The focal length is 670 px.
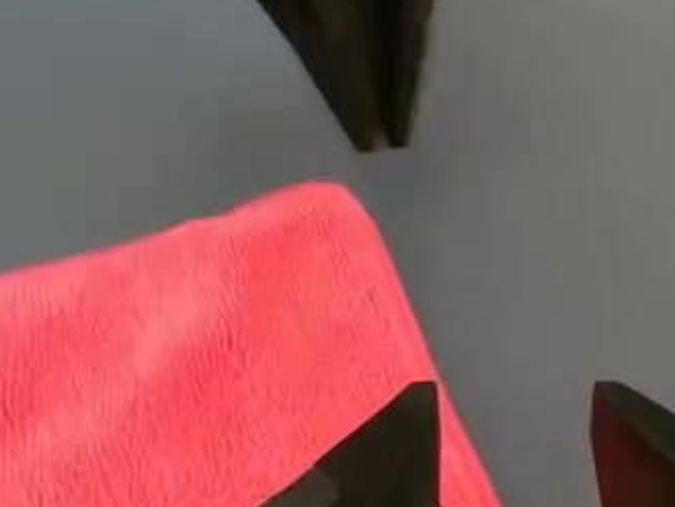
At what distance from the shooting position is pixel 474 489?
0.193 meters

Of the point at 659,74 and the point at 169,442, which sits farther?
the point at 659,74

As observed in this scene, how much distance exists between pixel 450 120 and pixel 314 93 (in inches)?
2.47

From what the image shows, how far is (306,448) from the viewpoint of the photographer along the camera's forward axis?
0.204 m

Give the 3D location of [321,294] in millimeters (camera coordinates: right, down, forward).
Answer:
(-5, 14, 232)

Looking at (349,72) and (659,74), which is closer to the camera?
(349,72)

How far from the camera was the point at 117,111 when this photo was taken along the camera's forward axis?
1.013ft

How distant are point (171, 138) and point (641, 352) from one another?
208mm

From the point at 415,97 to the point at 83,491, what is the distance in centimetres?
15.6

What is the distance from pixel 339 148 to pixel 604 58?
0.147m

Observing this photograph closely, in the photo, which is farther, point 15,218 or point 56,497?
point 15,218

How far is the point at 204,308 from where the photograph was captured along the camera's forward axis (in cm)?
23.7

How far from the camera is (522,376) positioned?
0.218m

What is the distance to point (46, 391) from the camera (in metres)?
0.222

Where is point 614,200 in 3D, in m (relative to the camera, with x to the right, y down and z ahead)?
(0.116, -0.023, 0.265)

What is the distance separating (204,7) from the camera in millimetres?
356

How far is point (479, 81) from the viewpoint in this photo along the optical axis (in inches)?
12.41

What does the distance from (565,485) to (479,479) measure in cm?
2.8

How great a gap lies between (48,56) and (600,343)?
27.5 cm

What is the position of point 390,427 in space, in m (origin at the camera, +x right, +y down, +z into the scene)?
(0.007, 0.023, 0.086)

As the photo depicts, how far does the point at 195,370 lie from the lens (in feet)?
0.731
